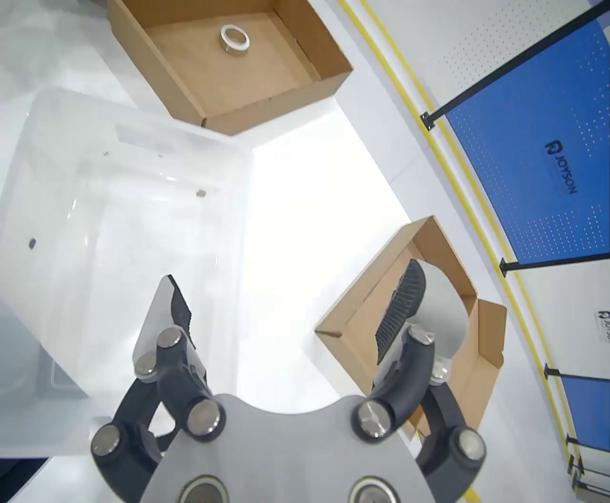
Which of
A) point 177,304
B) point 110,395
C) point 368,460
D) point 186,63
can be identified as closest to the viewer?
point 368,460

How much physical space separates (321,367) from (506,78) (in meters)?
2.123

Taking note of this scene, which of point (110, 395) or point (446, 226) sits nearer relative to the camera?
point (110, 395)

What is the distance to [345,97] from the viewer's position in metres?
1.432

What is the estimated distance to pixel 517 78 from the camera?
126.8cm

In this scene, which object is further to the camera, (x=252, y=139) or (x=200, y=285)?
(x=252, y=139)

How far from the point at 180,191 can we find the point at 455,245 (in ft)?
6.576

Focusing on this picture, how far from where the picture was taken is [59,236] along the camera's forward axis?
0.243 metres

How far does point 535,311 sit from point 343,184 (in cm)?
275.4

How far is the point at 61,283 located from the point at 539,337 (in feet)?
10.900

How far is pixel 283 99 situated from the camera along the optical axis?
1.162 ft

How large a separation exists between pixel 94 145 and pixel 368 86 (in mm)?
1861

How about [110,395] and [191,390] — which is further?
[110,395]

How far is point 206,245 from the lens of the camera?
31.2 centimetres

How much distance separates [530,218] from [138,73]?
2.475 m

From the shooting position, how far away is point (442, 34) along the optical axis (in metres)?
1.467

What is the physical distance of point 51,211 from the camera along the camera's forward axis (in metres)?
0.243

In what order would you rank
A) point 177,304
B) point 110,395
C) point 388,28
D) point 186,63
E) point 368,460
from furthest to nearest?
1. point 388,28
2. point 186,63
3. point 110,395
4. point 177,304
5. point 368,460

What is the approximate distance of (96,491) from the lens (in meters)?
0.219

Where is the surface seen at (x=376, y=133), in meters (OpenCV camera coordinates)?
(0.564, -0.820, 1.510)

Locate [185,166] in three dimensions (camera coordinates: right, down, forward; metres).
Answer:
(-0.147, -0.118, 0.308)

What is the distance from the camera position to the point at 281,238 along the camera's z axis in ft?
1.193

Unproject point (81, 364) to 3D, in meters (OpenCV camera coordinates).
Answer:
(-0.220, 0.114, 0.232)
